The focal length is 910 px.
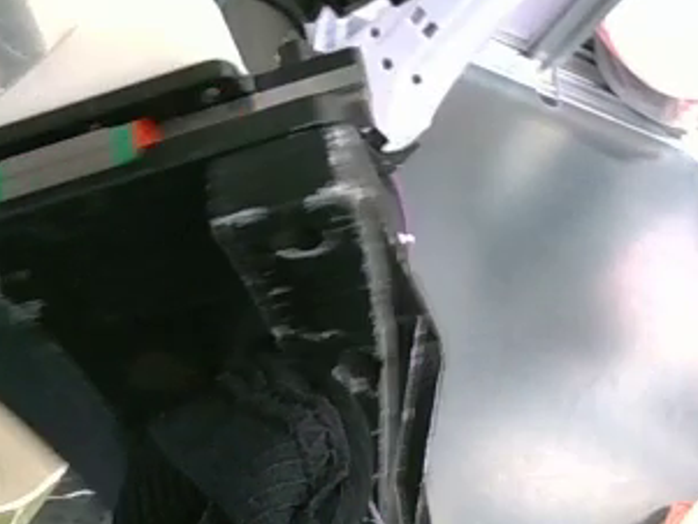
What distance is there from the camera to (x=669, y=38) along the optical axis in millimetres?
883

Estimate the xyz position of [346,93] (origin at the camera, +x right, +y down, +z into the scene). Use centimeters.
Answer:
(0.0, -2.6, 14.3)

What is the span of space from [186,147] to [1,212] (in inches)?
1.27

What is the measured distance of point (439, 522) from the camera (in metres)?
0.596

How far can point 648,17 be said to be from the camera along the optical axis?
2.891 ft

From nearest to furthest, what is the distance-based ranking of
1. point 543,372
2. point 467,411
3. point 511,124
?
1. point 467,411
2. point 543,372
3. point 511,124

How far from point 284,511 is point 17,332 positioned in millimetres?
66

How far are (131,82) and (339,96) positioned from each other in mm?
33

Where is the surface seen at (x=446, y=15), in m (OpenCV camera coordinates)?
(0.050, -0.126, 0.485)

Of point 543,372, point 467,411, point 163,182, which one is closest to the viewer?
point 163,182

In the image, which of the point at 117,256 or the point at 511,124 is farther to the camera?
the point at 511,124

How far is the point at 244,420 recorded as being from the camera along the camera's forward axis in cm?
12.3

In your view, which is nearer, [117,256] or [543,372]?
[117,256]

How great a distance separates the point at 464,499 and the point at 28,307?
0.511m

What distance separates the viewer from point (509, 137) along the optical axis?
834mm

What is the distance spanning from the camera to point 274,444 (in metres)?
0.116

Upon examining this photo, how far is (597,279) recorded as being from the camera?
793mm

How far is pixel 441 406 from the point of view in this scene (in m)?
0.647

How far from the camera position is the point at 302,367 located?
0.512 feet

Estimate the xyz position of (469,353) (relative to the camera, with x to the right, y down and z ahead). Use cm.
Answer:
(9.1, 7.0, 68.4)

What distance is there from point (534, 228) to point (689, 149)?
267mm

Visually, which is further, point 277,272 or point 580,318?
point 580,318

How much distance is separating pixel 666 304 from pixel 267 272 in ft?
2.418
